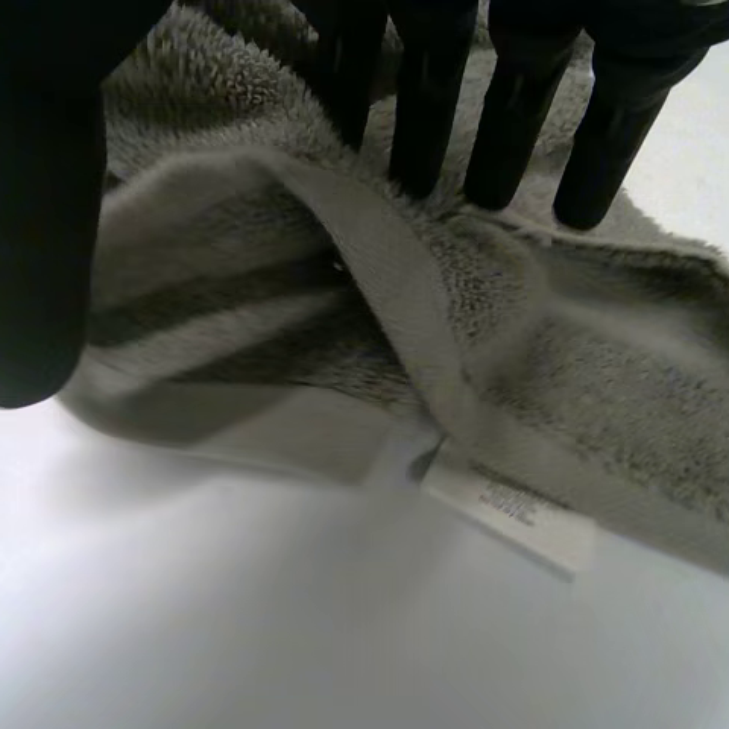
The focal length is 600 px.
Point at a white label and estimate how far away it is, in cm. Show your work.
Pixel: (556, 535)
Edges: (432, 465), (591, 554)
Size in pixels = sqrt((591 - 432)^2 + (554 - 465)^2) = 182 px
Physical size ≈ 4.8 cm
Depth = focal length * physical size / size in pixels = 600 * 4.8 / 182 = 15.8 cm
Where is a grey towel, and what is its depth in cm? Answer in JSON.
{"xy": [597, 368], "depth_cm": 16.6}
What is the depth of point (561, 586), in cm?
15.5
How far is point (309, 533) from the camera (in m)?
0.158
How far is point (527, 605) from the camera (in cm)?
15.2
